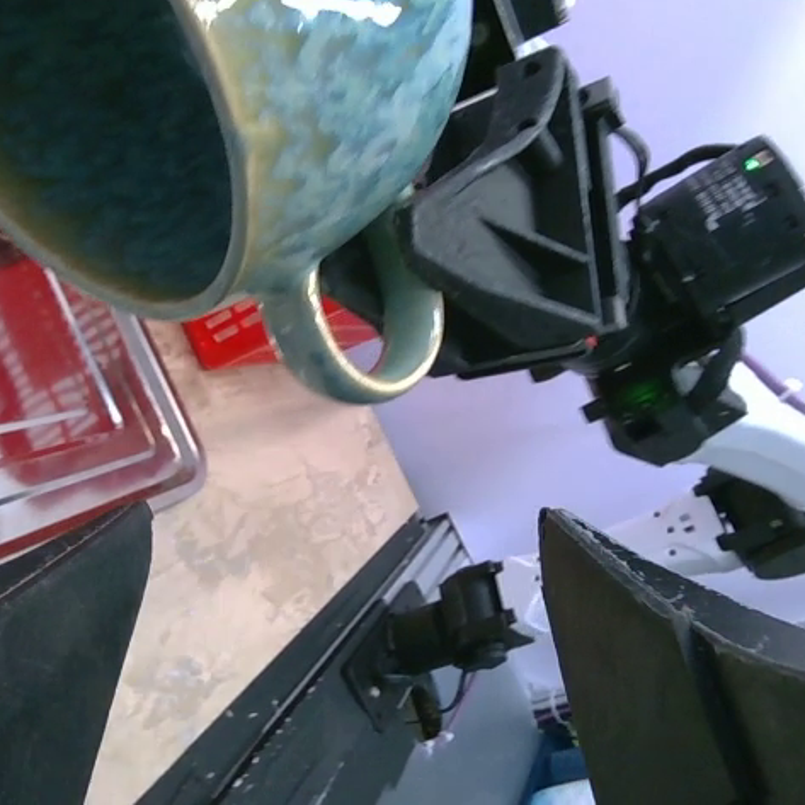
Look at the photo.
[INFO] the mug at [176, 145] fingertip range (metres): 0.099
